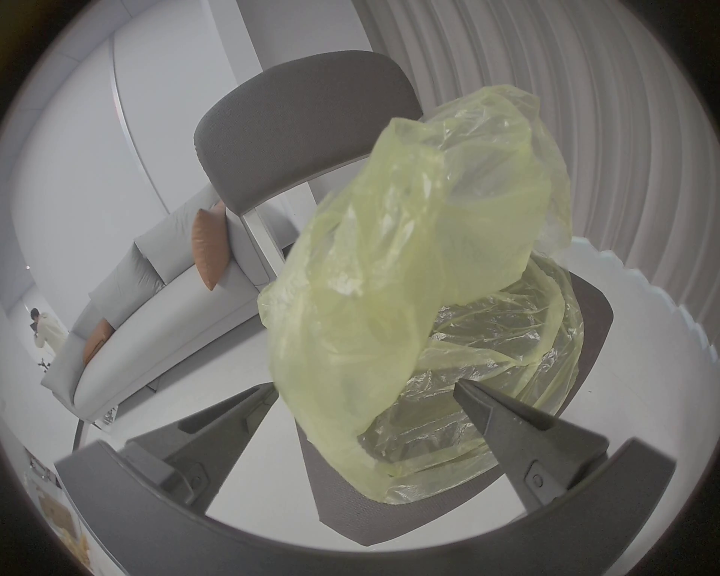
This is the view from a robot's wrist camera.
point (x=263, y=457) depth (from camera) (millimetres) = 492
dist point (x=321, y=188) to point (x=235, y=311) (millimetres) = 1171
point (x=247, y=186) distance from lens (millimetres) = 256
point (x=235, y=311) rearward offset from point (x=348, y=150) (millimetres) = 545
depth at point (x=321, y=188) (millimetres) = 1469
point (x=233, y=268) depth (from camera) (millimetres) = 721
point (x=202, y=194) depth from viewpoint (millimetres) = 900
